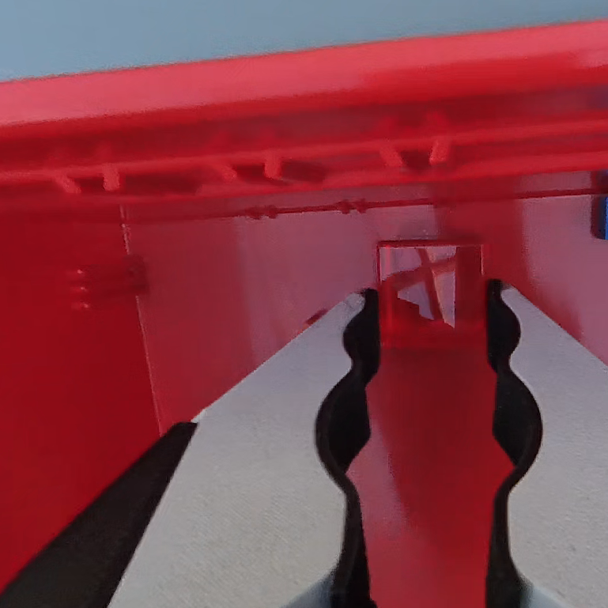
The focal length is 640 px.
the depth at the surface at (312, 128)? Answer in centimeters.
7.7 cm
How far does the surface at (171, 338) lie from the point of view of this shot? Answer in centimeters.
18.5 cm
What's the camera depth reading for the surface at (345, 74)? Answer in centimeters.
6.4 cm
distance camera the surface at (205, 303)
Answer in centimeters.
18.0 cm
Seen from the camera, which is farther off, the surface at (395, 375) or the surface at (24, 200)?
the surface at (395, 375)
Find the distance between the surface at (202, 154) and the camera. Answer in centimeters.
8.9 cm
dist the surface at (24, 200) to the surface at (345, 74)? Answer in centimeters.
8.6 cm
